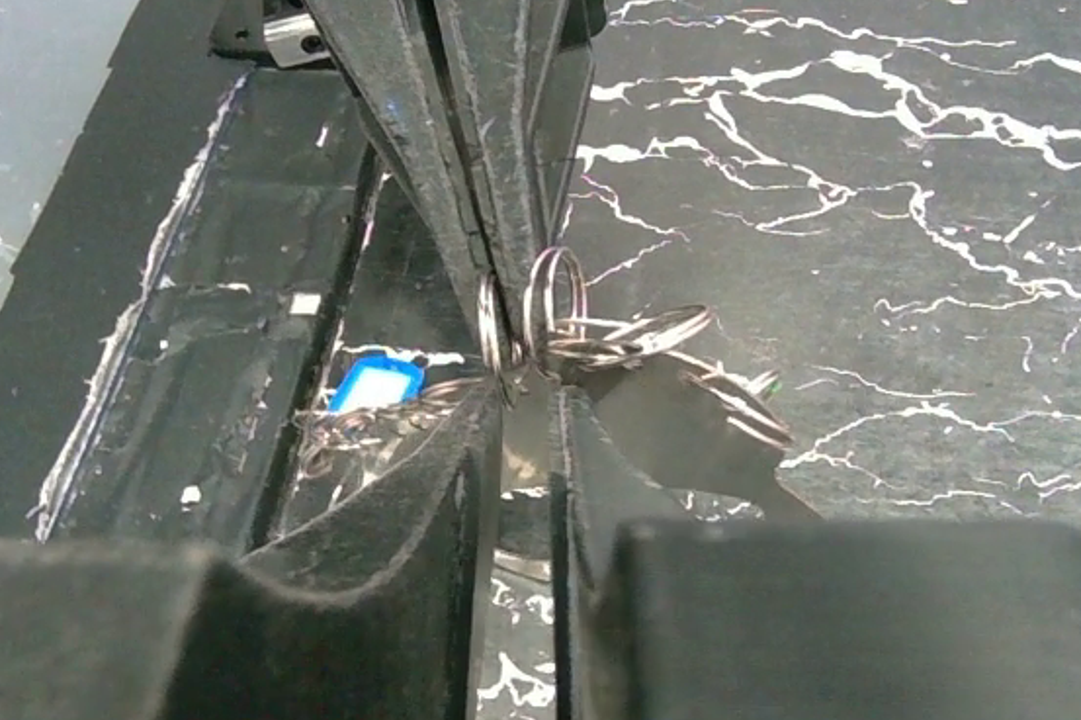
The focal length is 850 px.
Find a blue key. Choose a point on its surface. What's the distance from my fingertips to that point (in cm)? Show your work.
Where the fingertips would meet: pixel (519, 404), depth ≈ 14.9 cm
Blue key: pixel (370, 384), depth ≈ 27.6 cm
Forward = object depth - fingertip depth = 27.6 - 14.9 = 12.7 cm
Right of the fingertips ≈ -5.5 cm
Down from the fingertips ≈ 0.9 cm
Distance = √(forward² + right² + down²) = √(12.7² + (-5.5)² + 0.9²) = 13.9 cm
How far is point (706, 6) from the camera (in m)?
0.37
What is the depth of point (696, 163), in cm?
32.7
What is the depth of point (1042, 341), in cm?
28.3
